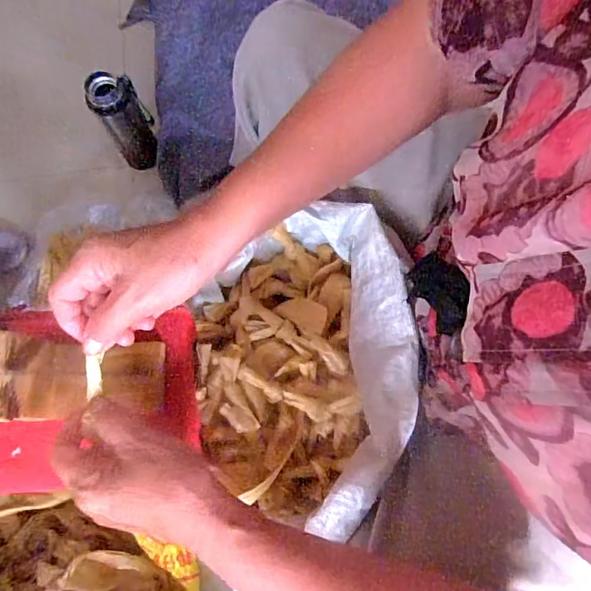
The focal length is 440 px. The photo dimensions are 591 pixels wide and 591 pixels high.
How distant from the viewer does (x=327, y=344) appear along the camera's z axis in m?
0.480

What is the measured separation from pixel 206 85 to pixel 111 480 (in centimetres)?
68.5

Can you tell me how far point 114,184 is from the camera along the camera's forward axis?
91.9 centimetres

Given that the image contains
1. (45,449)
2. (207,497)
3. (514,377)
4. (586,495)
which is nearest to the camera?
(586,495)

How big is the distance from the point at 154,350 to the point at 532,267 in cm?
28.4

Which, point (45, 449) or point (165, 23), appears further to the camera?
point (165, 23)

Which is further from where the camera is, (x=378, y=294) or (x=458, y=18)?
(x=378, y=294)

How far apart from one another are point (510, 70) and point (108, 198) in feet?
2.781

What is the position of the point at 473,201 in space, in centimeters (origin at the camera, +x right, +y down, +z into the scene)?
(10.4, -5.5, 25.9)

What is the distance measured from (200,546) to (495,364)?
0.668 feet

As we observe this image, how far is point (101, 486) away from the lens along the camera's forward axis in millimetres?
274

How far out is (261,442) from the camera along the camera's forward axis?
47.1 cm

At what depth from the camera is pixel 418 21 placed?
0.901ft

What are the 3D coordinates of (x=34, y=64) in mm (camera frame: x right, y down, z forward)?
(-595, -526, 1012)

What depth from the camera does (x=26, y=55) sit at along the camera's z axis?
0.994 m

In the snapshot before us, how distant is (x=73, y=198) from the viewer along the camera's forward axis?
91.6 centimetres

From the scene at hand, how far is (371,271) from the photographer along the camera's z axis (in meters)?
0.432

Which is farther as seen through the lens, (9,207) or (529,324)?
(9,207)

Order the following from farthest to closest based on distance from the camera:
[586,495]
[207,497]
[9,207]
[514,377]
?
1. [9,207]
2. [207,497]
3. [514,377]
4. [586,495]

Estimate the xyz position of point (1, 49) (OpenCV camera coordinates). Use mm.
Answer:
(-640, -535, 966)

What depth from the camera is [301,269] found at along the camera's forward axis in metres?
0.493

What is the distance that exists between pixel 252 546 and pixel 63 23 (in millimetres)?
1149

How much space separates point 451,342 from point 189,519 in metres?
0.220
